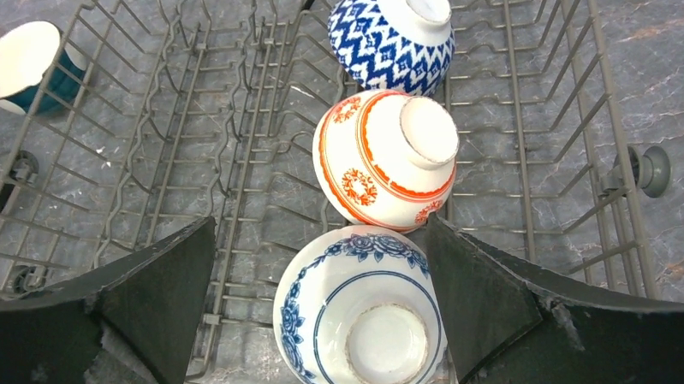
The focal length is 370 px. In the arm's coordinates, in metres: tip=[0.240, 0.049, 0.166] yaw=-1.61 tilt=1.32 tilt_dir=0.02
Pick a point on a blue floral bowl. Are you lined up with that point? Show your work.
Blue floral bowl: at (356, 318)
Going straight down, the gripper lands at: (349, 261)
Gap right in the picture: about 0.003 m
Gap up in the picture: about -0.032 m
Picture right, in the arm's axes = (cos(yaw), sin(yaw)) = (cos(-1.61), sin(-1.61)) = (-0.039, -0.999)
Picture up, in the arm's axes = (-sin(yaw), cos(yaw)) = (0.999, -0.039)
Move = gap right * picture right + gap up * picture up = 0.003 * (-0.039, -0.999) + (-0.032) * (0.999, -0.039) = (-0.032, -0.002) m
New position = tip + move = (0.240, 0.049) + (-0.032, -0.002) = (0.208, 0.047) m
Distance to move = sqrt((-0.032)^2 + (-0.002)^2) = 0.032 m
Lined up (within 0.02 m)? 0.032 >= 0.02, so no
